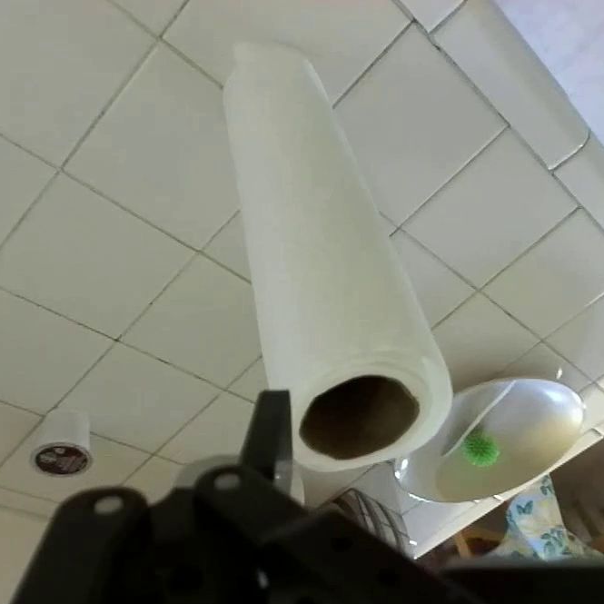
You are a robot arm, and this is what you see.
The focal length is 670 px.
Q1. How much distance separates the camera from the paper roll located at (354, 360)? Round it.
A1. 0.21 m

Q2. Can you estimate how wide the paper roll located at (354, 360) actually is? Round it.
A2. 0.06 m

